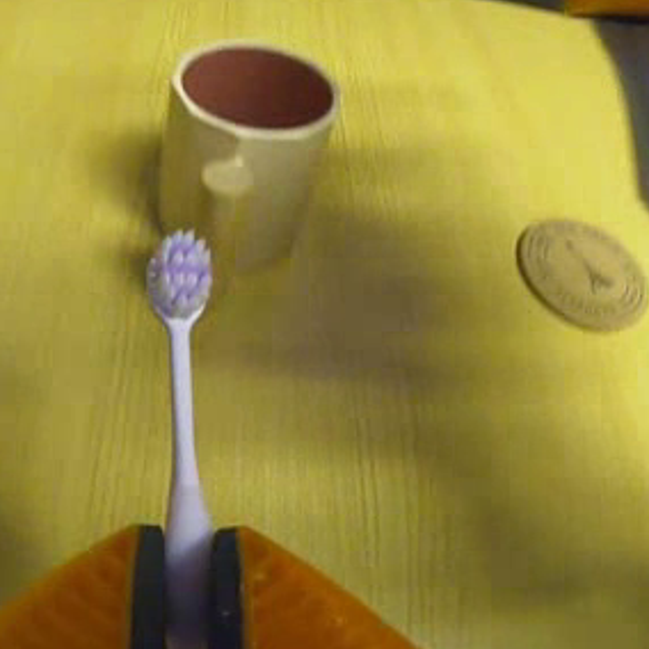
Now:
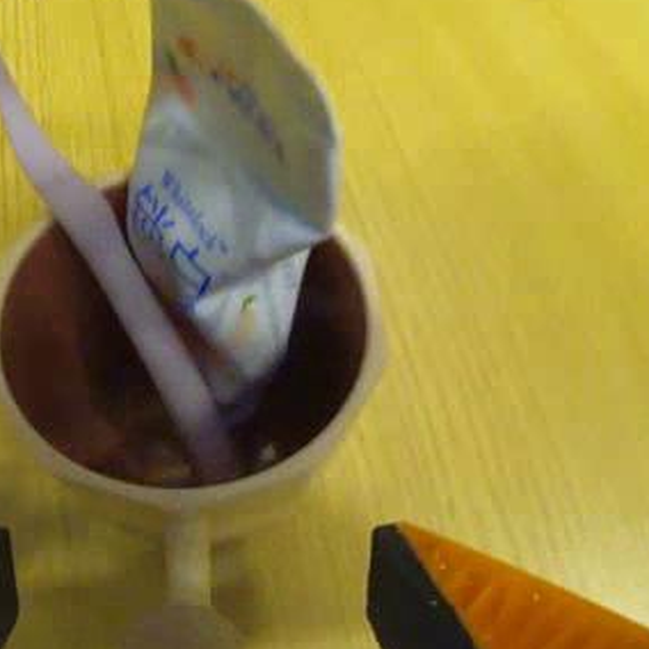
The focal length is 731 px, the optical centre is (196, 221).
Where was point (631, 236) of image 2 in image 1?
[507, 209]
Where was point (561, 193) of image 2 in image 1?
[465, 175]
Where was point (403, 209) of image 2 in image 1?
[367, 156]
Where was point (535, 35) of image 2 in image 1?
[486, 102]
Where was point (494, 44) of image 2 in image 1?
[457, 100]
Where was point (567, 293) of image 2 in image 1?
[450, 218]
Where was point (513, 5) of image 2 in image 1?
[479, 85]
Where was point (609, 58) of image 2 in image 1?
[530, 125]
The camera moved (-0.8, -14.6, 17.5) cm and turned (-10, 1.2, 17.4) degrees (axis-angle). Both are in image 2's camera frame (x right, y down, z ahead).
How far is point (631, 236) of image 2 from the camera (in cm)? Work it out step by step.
In image 1: (507, 209)
Lens distortion: too large to triangulate
Estimated depth ≈ 24.5 cm
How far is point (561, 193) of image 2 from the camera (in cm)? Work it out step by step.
In image 1: (465, 175)
Lens distortion: too large to triangulate
Estimated depth ≈ 25.9 cm
